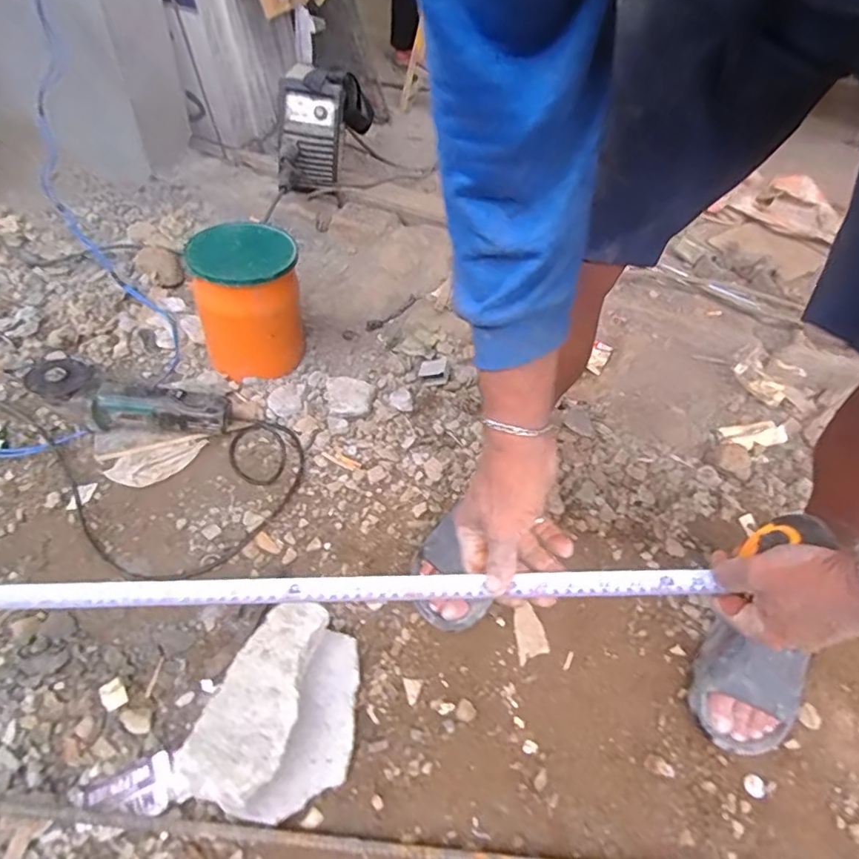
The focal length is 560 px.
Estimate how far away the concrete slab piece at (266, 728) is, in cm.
59.6
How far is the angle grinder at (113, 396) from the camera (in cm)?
85.0
